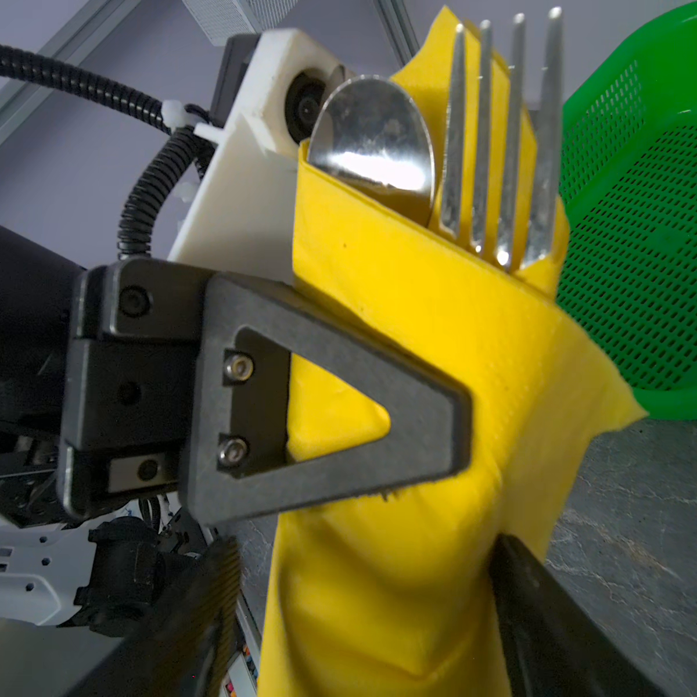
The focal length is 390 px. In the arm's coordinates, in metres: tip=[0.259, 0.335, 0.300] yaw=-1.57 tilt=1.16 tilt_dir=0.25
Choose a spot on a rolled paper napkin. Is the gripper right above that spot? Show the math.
Rolled paper napkin: pixel (434, 338)
Spot straight below the gripper: (360, 559)
Error right in the image ~ 0.034 m
Error up in the image ~ 0.031 m
Image right, in the arm's axes = (cos(yaw), sin(yaw)) = (cos(-1.57), sin(-1.57)) = (0.001, -1.000)
Image up, in the arm's axes = (-sin(yaw), cos(yaw)) = (1.000, 0.001)
Move = error right * image right + error up * image up = 0.034 * (0.001, -1.000) + 0.031 * (1.000, 0.001) = (0.031, -0.034) m
Target = tip + move = (0.259, 0.335) + (0.031, -0.034) = (0.290, 0.301) m
Distance to move = sqrt(0.031**2 + (-0.034)**2) = 0.046 m
Lined up (within 0.02 m)? 0.046 >= 0.02, so no
